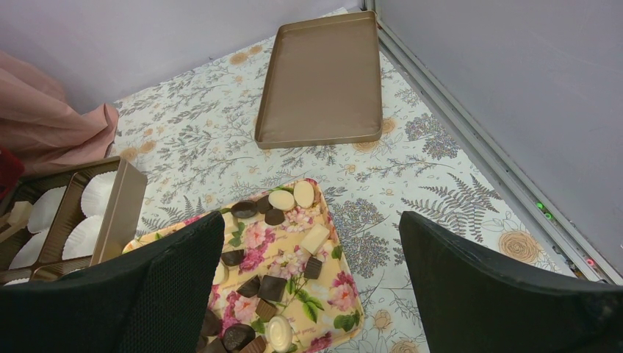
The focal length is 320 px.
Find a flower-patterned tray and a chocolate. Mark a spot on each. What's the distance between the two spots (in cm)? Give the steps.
Flower-patterned tray: pixel (321, 308), depth ≈ 36.2 cm
Chocolate: pixel (273, 283), depth ≈ 37.0 cm
Offset in the image plane ≈ 6.1 cm
Depth offset = 37.0 - 36.2 = 0.8 cm
Straight-line distance = √(offset in the image plane² + depth offset²) = √(6.1² + 0.8²) = 6.2 cm
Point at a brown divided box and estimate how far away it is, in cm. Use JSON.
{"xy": [122, 213], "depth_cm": 46.0}
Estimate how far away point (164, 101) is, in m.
0.637
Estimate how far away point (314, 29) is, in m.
0.653
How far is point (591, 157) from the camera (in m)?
0.338
